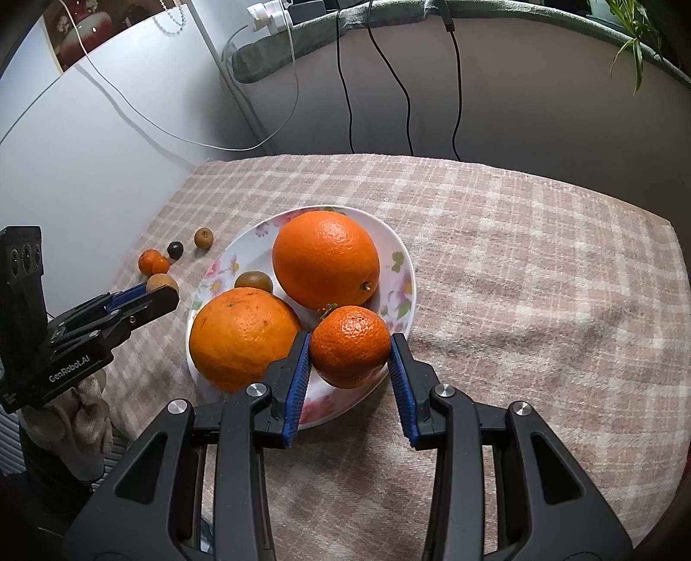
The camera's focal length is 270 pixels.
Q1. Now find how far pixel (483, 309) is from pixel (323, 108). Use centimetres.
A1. 44.5 centimetres

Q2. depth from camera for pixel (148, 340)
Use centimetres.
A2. 23.7 centimetres

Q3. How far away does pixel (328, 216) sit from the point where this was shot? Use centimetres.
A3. 16.1 centimetres

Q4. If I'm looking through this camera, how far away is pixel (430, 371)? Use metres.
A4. 0.089 metres

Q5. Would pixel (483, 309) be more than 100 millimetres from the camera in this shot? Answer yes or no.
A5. Yes

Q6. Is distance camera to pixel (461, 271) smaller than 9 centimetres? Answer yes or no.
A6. No

